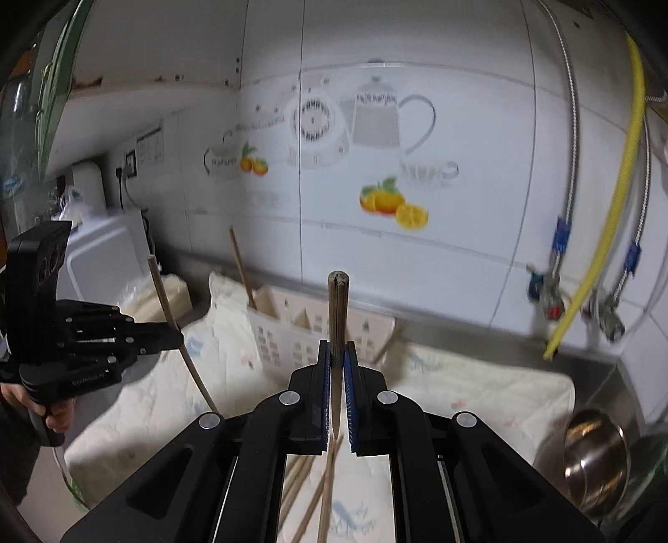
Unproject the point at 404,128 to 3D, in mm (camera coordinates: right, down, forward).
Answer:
(92, -201, 279)

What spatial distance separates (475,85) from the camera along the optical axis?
209mm

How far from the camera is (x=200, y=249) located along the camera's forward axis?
0.56 m

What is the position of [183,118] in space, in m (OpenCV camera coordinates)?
(-0.327, -0.362, 0.405)

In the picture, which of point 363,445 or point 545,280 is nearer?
point 363,445

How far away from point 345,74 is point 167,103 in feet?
1.09

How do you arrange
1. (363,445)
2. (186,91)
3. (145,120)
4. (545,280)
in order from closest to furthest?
(363,445)
(545,280)
(186,91)
(145,120)

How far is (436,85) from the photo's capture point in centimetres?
23.2

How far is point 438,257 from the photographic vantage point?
342mm

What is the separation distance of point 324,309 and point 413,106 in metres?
0.30

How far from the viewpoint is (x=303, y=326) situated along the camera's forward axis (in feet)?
1.21

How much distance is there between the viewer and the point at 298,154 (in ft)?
1.17

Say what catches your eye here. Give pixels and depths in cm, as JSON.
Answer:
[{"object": "caddy", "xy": [292, 329], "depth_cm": 30.4}]

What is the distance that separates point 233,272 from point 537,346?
57.4cm

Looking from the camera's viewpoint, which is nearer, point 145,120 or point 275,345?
point 275,345

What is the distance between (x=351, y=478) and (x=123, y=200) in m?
0.98

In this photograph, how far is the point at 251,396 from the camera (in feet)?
1.20

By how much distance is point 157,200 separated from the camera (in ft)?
1.84
